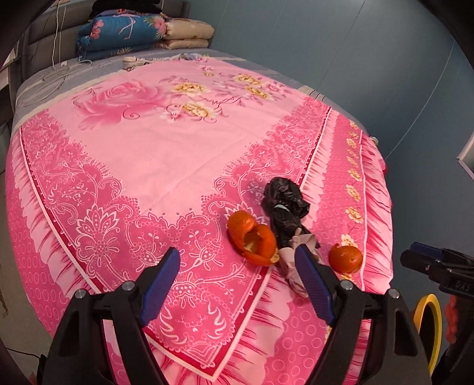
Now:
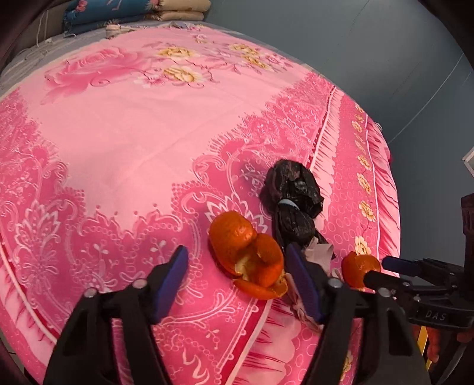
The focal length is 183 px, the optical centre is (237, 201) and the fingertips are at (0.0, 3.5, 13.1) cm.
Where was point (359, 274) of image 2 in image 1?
[342, 260]
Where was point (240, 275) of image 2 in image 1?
[248, 250]
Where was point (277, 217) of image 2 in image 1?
[272, 217]
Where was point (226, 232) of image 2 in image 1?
[237, 223]
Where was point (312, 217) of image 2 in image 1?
[300, 217]
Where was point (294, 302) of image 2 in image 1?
[286, 273]
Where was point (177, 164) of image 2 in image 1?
[202, 183]
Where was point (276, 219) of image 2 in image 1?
[272, 218]
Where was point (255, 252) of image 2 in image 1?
[256, 233]
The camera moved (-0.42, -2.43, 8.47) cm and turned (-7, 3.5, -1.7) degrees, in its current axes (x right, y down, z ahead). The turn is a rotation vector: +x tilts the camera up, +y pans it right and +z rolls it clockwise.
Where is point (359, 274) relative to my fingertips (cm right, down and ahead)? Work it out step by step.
Same point in image 1: (342, 260)
Lens distortion: too large to triangulate
Depth ~ 17.1 cm
Right of the camera ~ 14.9 cm
Down from the camera ~ 8.9 cm
From the fingertips = (right, down, depth) - fingertips = (14.9, 8.9, 17.1) - (0.0, 3.5, 13.1) = (14.9, 5.4, 4.0) cm
Between the fingers? no
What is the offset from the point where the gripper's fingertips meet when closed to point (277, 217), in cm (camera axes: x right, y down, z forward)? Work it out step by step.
Same point in image 1: (272, 217)
Lens distortion: small
Corrected for the turn = (272, 217) rotated by (7, -3.5, 1.7) degrees = (260, 195)
Disparity in y = 195 - 217 = -22 px
Pixels from centre = 195 - 201 = -6 px
Depth = (focal length * move down - pixels from centre * move ahead) / disparity = (183 * (-2.43) - (-6) * 8.47) / (-22) = (-444.69 - (-50.82)) / (-22) = -393.87 / (-22) = 17.9 cm
Right of the camera = (x - centre x) * depth / focal length = (277 - 237) * 17.9 / 183 = 3.9 cm
Down from the camera = (y - centre y) * depth / focal length = (217 - 201) * 17.9 / 183 = 1.6 cm
From the fingertips = (right, down, depth) - fingertips = (3.9, 1.6, 17.9) - (0.0, 3.5, 13.1) = (3.9, -1.9, 4.8) cm
Between the fingers? no
